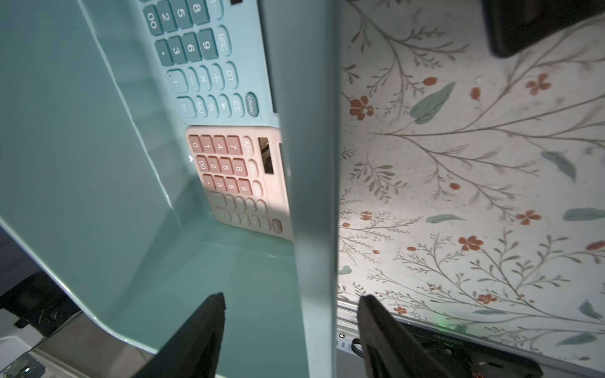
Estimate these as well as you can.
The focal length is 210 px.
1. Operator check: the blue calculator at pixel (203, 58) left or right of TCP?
left
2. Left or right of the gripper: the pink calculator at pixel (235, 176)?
left
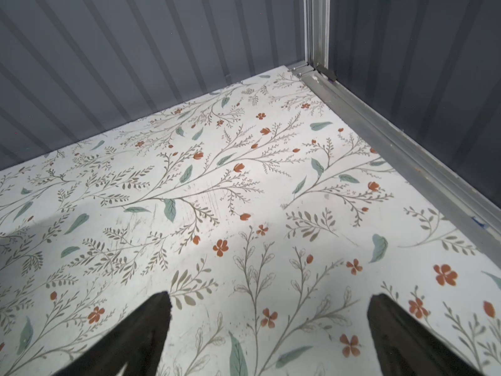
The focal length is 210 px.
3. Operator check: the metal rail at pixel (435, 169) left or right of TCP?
right
